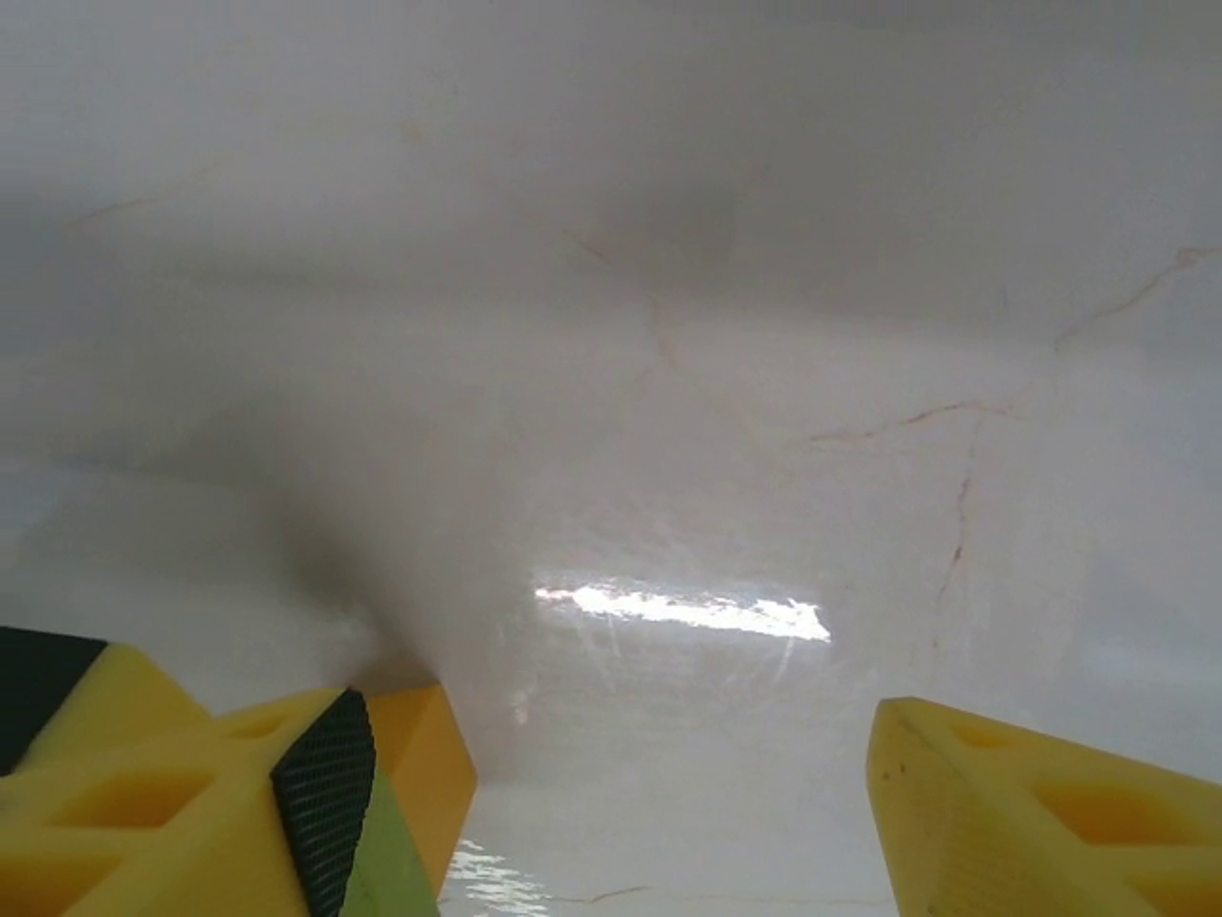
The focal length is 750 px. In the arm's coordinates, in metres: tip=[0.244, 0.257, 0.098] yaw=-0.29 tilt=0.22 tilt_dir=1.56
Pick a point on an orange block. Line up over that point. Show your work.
Orange block: at (424, 767)
Spot straight below the gripper: (638, 510)
Gap right in the image ≈ -0.049 m
Gap up in the image ≈ -0.057 m
Image right, in the arm's axes = (cos(yaw), sin(yaw)) = (cos(-0.29), sin(-0.29)) = (0.958, -0.286)
Image up, in the arm's axes = (-sin(yaw), cos(yaw)) = (0.286, 0.958)
Move = gap right × image right + gap up × image up = -0.049 × (0.958, -0.286) + (-0.057) × (0.286, 0.958) = (-0.063, -0.041) m
Goal = tip + move = (0.244, 0.257) + (-0.063, -0.041) = (0.181, 0.216) m
Distance to move = √((-0.063)² + (-0.041)²) = 0.075 m
Lined up before the move (within 0.02 m)? 0.075 ≥ 0.02, so no
